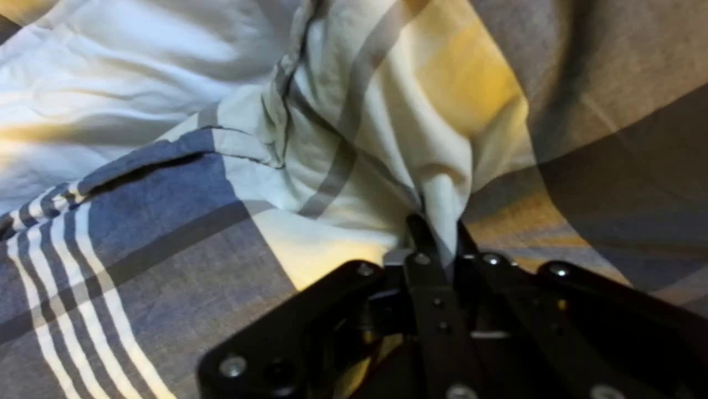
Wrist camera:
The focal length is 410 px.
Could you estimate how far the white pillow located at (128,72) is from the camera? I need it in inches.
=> 7.5
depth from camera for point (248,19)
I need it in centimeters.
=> 18.8
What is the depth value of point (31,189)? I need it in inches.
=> 8.0
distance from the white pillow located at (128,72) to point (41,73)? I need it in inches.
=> 1.7
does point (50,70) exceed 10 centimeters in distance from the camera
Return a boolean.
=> true
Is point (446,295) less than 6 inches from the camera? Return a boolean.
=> true
